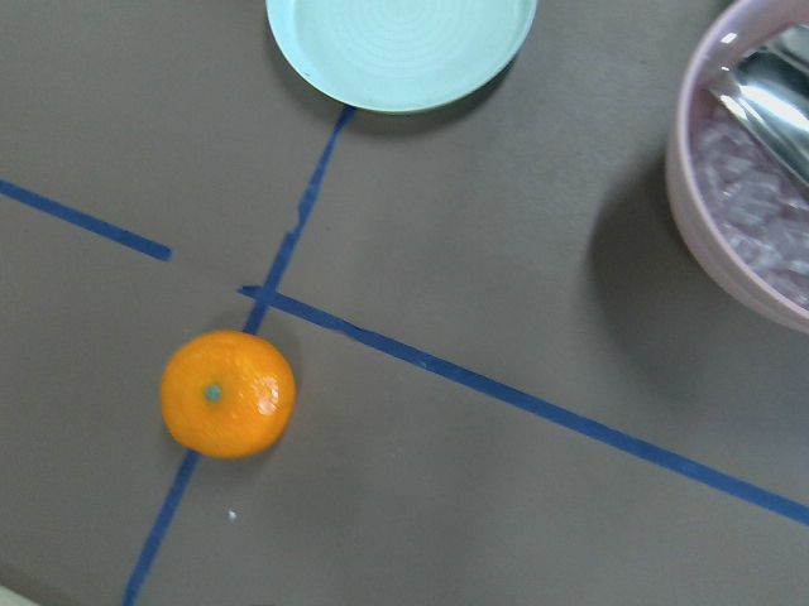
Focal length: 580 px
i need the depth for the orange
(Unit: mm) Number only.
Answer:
321
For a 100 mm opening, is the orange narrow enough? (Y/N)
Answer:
Y
